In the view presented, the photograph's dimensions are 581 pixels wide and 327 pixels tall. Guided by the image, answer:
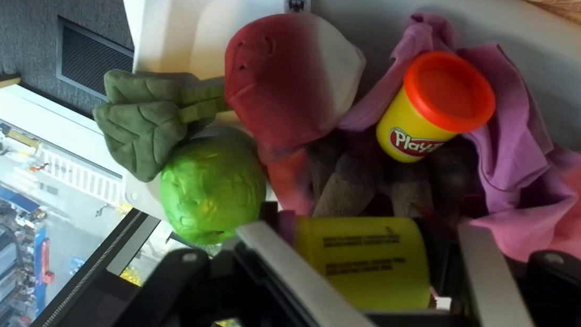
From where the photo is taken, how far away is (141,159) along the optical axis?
26.6cm

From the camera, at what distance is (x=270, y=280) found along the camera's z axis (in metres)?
0.099

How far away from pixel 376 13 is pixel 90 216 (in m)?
1.899

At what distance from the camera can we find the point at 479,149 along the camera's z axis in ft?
0.787

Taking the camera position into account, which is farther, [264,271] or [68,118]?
[68,118]

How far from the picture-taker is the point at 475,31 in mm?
227

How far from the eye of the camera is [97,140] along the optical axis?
155.4 cm

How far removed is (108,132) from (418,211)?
0.708ft

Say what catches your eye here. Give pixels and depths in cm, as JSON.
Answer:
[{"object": "shiny green ball", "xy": [214, 189], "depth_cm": 25.5}, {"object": "white box", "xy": [389, 24], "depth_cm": 23.4}, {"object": "yellow Play-Doh can", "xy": [362, 262], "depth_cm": 13.2}, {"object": "orange lid", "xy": [448, 91], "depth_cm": 21.4}]

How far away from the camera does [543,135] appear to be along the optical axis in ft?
0.757

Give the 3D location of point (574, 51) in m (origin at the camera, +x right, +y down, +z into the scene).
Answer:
(0.157, -0.062, 0.222)

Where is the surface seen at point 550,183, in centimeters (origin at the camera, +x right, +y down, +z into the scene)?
(15.5, 1.2, 23.9)

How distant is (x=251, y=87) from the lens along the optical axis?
202 millimetres

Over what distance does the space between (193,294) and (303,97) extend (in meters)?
0.128

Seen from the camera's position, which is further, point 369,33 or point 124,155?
point 124,155

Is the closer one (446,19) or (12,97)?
(446,19)

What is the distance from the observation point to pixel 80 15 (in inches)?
50.45

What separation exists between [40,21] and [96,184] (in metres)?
0.690
